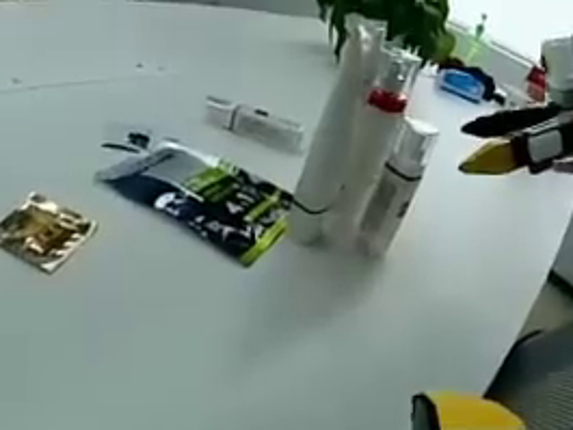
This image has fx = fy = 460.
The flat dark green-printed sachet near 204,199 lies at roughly 39.1 cm from the camera.
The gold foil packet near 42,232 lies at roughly 29.6 cm from the camera.
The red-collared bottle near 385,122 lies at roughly 37.2 cm from the camera.
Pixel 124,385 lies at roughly 22.4 cm from the camera.
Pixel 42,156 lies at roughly 37.7 cm from the camera.
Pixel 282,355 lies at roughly 28.1 cm from the camera.
